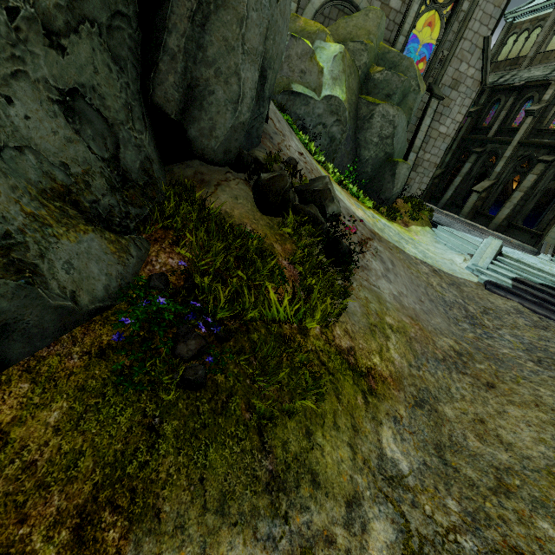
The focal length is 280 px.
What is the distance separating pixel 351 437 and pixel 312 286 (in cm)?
208

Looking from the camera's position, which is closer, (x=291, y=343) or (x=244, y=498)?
(x=244, y=498)

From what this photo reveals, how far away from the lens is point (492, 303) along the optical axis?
339 inches

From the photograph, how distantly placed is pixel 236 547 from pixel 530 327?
932 centimetres

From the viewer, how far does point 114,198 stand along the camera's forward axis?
3412mm

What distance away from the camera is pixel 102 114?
351cm

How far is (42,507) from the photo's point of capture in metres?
1.67

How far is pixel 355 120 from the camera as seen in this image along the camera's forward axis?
11922 millimetres

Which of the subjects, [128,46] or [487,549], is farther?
[128,46]

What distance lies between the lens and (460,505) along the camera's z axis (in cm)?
304

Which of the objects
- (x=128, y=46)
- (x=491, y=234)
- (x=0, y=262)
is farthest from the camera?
(x=491, y=234)

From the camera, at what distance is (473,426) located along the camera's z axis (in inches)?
165

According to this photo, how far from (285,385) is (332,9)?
1772cm

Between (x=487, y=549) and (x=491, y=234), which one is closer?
(x=487, y=549)

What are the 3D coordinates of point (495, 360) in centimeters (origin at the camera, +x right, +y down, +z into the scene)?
(462, 175, 588)

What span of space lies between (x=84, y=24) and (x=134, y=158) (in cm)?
141

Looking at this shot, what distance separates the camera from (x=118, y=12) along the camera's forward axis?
3465 millimetres

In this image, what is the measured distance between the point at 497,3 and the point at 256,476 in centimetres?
2304

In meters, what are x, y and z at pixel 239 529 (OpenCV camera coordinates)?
(-0.28, 1.90, 2.09)

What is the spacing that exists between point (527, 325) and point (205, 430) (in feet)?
30.7

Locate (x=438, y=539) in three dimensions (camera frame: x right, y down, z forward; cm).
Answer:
(154, 250, 265)

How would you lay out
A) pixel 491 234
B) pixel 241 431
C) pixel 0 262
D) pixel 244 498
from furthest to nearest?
pixel 491 234 > pixel 241 431 > pixel 244 498 > pixel 0 262

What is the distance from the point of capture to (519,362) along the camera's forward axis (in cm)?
580
